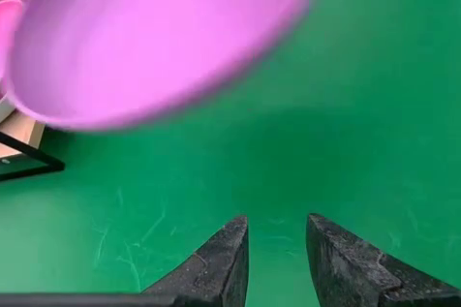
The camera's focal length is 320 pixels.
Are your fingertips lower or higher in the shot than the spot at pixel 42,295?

Higher

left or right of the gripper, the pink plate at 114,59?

Left

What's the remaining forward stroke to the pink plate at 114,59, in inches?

3.8 inches

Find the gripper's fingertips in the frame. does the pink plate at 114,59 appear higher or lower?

Higher

